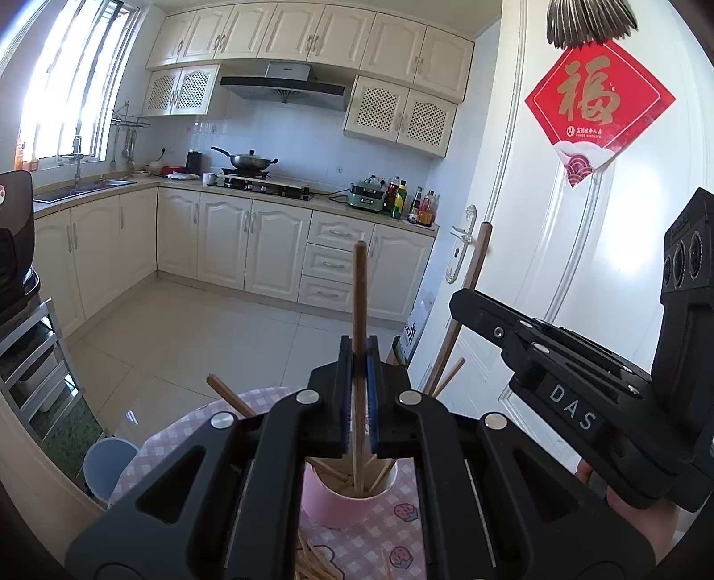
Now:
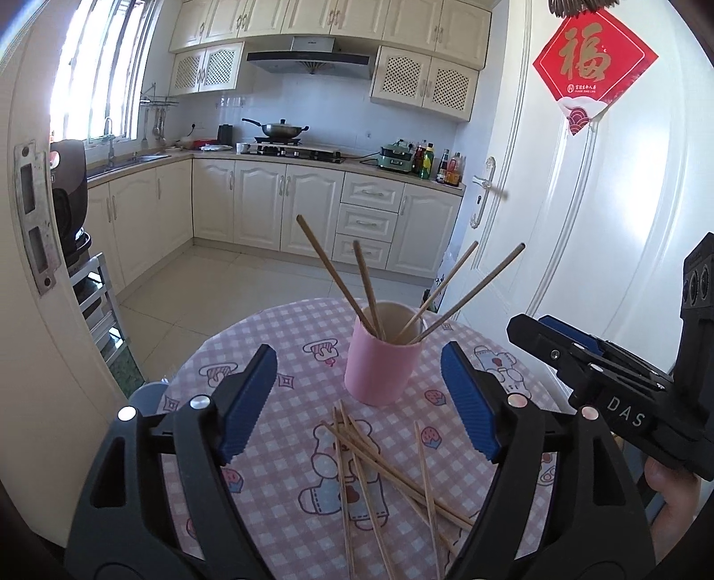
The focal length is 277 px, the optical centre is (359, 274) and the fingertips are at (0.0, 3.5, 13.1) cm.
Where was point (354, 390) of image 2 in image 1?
[313, 512]
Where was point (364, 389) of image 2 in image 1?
[325, 510]
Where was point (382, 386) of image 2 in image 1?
[345, 506]
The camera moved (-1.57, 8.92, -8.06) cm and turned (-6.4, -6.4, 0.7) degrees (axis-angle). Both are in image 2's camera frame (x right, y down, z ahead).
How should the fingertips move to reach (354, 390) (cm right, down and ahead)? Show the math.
Same point in image 1: (313, 512)
Lens distortion: too large to triangulate
Depth: about 31.6 cm
Right of the camera: about -0.6 cm
Down from the camera: about 14.1 cm
From the fingertips = (right, down, depth) - fingertips = (-0.6, 14.1, 31.6) - (0.0, 3.5, 13.1) = (-0.6, 10.6, 18.5) cm
Is that point where the fingertips would close? no
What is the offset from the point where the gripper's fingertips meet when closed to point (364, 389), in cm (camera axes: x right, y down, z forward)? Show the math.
Same point in image 1: (325, 510)
Lens distortion: too large to triangulate
Depth: about 30.3 cm
Right of the camera: about 0.6 cm
Down from the camera: about 13.4 cm
From the fingertips = (right, down, depth) - fingertips = (0.6, 13.4, 30.3) - (0.0, 3.5, 13.1) = (0.6, 9.9, 17.2) cm
Is that point where the fingertips would close? no
